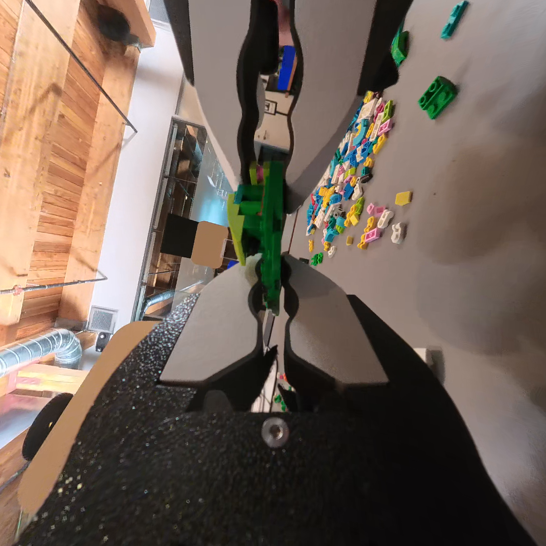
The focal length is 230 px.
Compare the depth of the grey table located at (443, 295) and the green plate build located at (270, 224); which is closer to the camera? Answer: Pretty sure it's the green plate build.
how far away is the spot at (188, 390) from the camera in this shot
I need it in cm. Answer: Somewhere near 6.1 cm.
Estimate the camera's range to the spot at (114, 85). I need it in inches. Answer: I'd say 137.4 in.
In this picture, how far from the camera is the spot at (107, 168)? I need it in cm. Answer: 354.9 cm from the camera.
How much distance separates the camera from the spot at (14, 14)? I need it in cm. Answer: The camera is 221.3 cm from the spot at (14, 14).
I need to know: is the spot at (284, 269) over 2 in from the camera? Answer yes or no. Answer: Yes.
